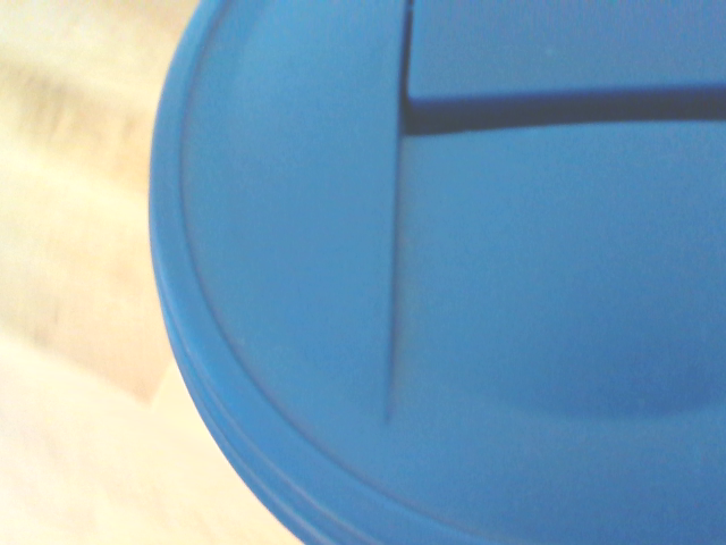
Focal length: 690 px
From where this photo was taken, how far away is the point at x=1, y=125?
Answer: 29.8 cm
